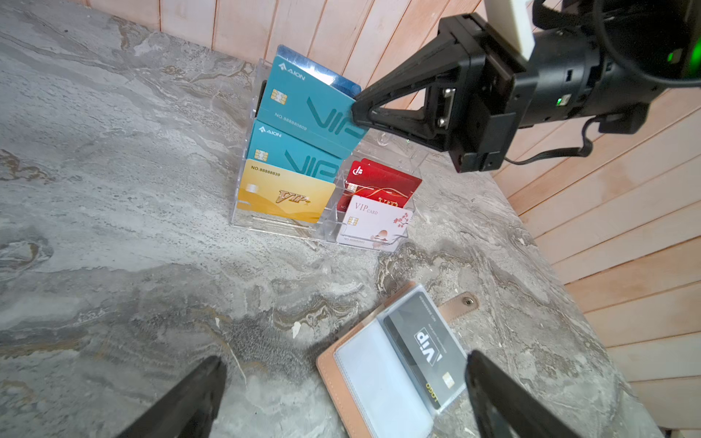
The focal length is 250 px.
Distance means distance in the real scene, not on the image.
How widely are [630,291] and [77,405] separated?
839mm

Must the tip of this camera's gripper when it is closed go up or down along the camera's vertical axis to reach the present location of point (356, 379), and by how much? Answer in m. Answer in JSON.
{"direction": "down", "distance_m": 0.069}

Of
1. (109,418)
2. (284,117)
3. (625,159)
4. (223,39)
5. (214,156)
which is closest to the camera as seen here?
(109,418)

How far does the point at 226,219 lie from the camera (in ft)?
0.762

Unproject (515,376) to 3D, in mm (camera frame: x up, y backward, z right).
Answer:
(-183, -319, 224)

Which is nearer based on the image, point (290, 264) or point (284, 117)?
point (284, 117)

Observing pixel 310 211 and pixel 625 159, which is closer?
pixel 310 211

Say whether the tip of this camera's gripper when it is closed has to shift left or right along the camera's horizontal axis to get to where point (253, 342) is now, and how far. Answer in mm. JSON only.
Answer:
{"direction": "left", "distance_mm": 70}

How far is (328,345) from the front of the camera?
221 mm

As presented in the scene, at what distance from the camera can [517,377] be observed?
320 mm

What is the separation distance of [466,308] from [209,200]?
29.4 centimetres

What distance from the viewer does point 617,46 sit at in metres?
0.154

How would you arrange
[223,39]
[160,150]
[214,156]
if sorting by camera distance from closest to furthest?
[160,150] < [214,156] < [223,39]

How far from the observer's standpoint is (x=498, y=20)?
0.148 metres

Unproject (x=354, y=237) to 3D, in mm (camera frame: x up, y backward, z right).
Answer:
(-13, -285, 13)

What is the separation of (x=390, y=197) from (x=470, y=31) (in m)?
0.157

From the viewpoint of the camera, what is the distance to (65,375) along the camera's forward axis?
0.456 feet

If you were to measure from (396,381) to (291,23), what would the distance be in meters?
0.481

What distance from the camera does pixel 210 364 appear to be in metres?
0.087

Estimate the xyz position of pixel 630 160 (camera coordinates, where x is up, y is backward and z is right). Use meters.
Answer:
(0.129, -0.516, 0.604)

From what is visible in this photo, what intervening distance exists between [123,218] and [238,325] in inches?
4.68

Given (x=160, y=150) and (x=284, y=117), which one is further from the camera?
(x=160, y=150)

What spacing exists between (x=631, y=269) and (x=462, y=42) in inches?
25.99

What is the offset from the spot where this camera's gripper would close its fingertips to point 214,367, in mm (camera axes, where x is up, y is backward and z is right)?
(4, 7, -45)

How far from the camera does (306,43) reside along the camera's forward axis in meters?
0.419

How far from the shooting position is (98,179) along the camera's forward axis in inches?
7.74

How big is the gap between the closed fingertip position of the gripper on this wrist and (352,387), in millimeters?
129
